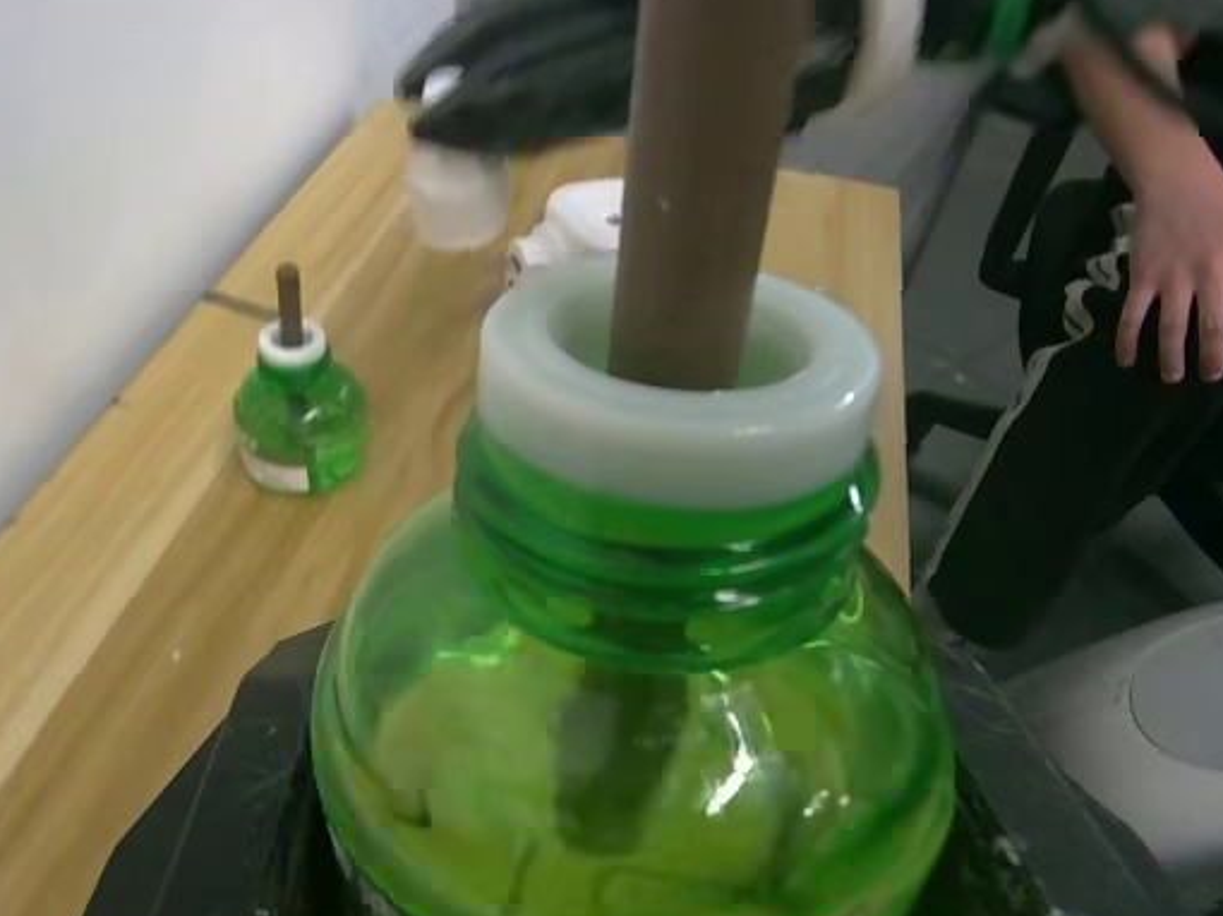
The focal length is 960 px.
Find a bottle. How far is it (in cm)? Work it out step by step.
Location: (298, 408)
Edge pixels: (248, 378), (353, 378)
Apparent size = 353 - 248 = 105 px
Actual size ≈ 3.5 cm
Depth = focal length * actual size / apparent size = 960 * 3.5 / 105 = 32.0 cm
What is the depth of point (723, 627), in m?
0.058
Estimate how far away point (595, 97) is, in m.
0.207
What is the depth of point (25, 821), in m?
0.239
